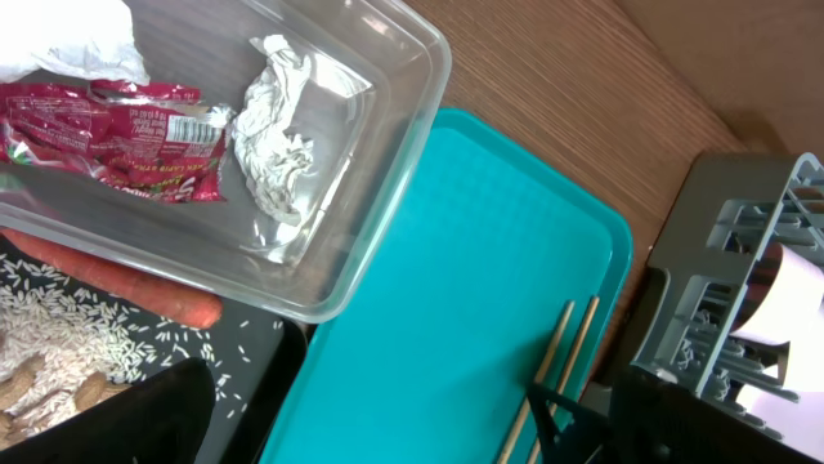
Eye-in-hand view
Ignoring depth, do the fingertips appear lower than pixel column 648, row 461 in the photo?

no

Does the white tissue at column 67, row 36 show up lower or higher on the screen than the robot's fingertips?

higher

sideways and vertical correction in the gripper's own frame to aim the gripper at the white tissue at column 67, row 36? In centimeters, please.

left by 19 and up by 7

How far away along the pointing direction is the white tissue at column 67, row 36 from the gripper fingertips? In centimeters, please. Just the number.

19

